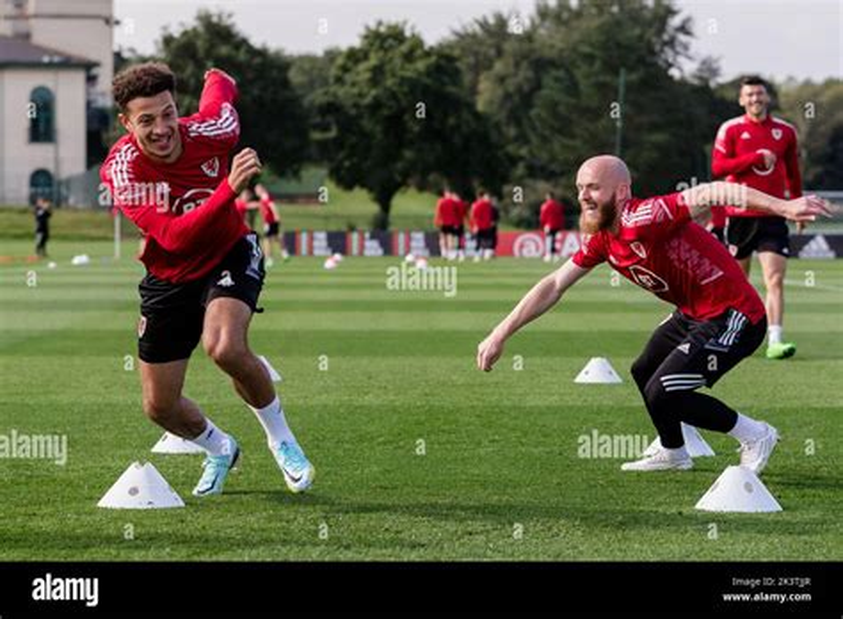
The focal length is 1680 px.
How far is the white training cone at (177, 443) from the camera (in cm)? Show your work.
Edges: (150, 450), (204, 451)
True size ≈ 35.0 cm
Apparent size = √((204 − 150)² + (451 − 450)²) = 54 px
Distance from the camera = focal length × true size ÷ apparent size = 1680 × 35.0 ÷ 54 = 1088.9 cm
